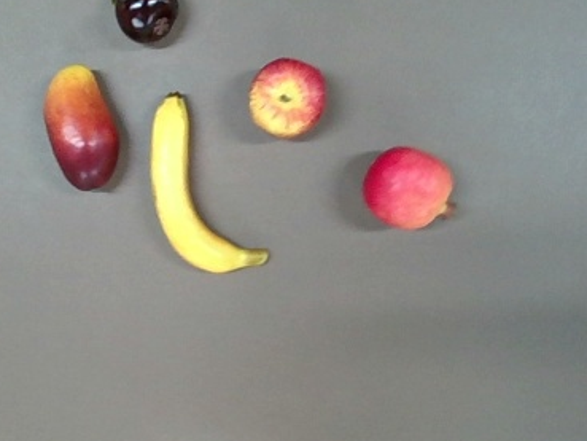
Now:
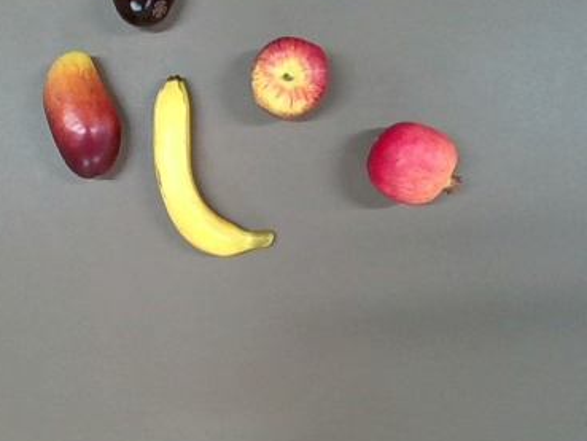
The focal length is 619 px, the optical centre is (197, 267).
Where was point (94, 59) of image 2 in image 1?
[96, 73]
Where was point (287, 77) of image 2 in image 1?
[284, 98]
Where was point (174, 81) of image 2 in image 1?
[173, 98]
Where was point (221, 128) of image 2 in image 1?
[220, 145]
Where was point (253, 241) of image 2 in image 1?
[247, 259]
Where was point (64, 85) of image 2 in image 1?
[64, 98]
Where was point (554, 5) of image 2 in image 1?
[556, 34]
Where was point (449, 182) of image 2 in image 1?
[443, 208]
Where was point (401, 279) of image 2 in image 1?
[394, 302]
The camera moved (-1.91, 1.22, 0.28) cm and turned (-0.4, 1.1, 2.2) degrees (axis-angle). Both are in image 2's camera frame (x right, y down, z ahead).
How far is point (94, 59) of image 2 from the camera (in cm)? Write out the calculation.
Same point in image 1: (96, 73)
Lens distortion: small
Corrected for the turn = (96, 73) rotated by (0.4, -1.1, -2.2) degrees = (76, 72)
Parallax in x = 76 - 94 = -18 px
Pixels from centre = 76 - 197 = -121 px
Depth = (focal length * move right - pixels from centre * move ahead) / parallax = (619 * (-1.91) - (-121) * 0.28) / (-18) = (-1182.29 - (-33.88)) / (-18) = -1148.41 / (-18) = 63.8 cm
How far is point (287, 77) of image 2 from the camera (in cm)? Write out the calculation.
Same point in image 1: (284, 98)
Lens distortion: small
Corrected for the turn = (284, 98) rotated by (0.4, -1.1, -2.2) degrees = (265, 91)
Parallax in x = 265 - 287 = -22 px
Pixels from centre = 265 - 197 = 68 px
Depth = (focal length * move right - pixels from centre * move ahead) / parallax = (619 * (-1.91) - 68 * 0.28) / (-22) = (-1182.29 - 19.04) / (-22) = -1201.33 / (-22) = 54.6 cm
